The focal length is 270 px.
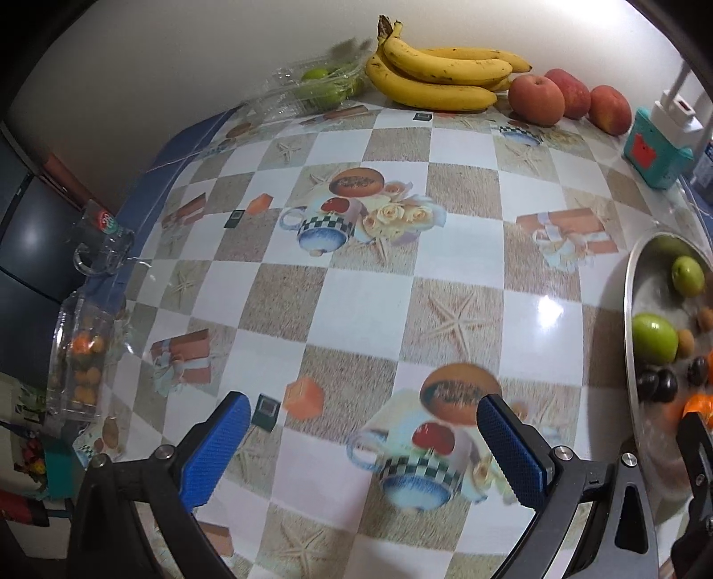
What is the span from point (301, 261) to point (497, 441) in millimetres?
191

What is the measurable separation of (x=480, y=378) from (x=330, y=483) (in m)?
0.119

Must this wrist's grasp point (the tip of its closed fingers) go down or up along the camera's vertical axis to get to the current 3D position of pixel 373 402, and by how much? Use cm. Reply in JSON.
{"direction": "down", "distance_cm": 2.2}

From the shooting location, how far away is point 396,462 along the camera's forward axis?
0.499 feet

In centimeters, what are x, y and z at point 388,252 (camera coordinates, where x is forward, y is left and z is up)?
(20.5, -2.1, 4.7)

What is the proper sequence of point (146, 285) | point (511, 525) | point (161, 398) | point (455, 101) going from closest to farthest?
point (511, 525) → point (161, 398) → point (455, 101) → point (146, 285)

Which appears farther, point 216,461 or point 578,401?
point 578,401

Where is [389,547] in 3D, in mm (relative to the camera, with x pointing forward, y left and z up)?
(130, -19, -154)

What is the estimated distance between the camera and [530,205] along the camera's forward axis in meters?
0.190

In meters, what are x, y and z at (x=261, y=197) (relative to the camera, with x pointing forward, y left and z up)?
(0.262, 0.107, 0.126)

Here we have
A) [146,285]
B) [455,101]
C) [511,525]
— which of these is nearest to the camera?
[511,525]

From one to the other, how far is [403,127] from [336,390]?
0.277 meters

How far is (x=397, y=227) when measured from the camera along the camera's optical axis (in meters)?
0.209

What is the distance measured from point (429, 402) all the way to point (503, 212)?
162 millimetres

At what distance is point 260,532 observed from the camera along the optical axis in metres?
0.147

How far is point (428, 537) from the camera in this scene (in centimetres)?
12.9

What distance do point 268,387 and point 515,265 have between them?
204 millimetres

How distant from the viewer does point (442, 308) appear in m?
0.180

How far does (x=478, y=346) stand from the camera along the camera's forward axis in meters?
0.167

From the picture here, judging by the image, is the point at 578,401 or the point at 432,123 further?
the point at 432,123

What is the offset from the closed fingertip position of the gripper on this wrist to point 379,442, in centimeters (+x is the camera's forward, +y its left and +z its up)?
(2.8, -1.1, -4.6)

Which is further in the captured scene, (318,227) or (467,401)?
(318,227)

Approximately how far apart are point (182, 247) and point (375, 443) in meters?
0.299

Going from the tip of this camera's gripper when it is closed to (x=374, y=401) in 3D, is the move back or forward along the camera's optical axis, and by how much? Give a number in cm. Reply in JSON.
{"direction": "forward", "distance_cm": 3.9}

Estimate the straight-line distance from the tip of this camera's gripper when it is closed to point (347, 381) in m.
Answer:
0.049

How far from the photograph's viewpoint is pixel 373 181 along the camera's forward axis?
0.765 ft

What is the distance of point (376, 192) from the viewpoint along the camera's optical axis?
228 millimetres
